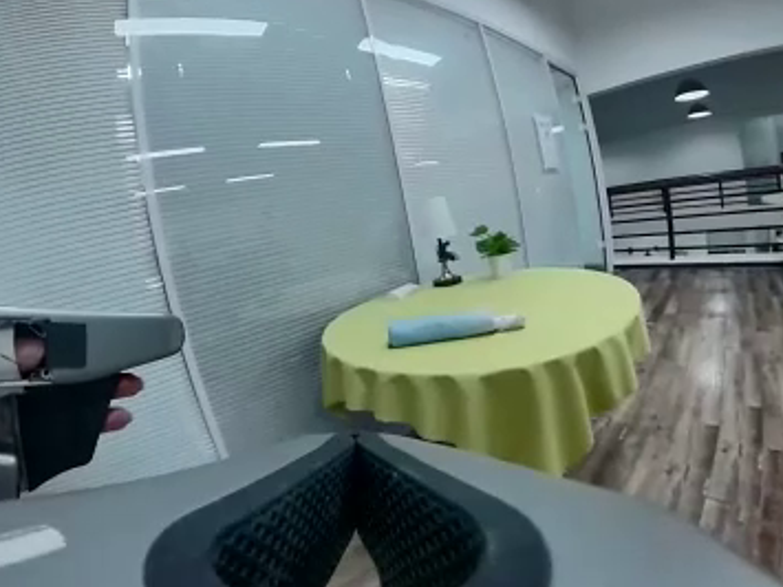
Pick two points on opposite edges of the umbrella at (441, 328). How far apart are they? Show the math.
Real span: about 33.4 cm
Edges: (389, 335), (523, 318)
Span in the image = sqrt((523 - 389)^2 + (335 - 318)^2) = 135 px
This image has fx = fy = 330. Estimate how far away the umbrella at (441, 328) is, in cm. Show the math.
Depth = focal length * real span / span in the image = 330 * 33.4 / 135 = 81.6 cm
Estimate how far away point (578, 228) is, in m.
2.96
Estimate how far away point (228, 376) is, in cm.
115.4
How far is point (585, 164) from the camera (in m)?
3.24
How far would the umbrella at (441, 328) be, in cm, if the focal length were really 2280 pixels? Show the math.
Depth = focal length * real span / span in the image = 2280 * 33.4 / 135 = 564.1 cm
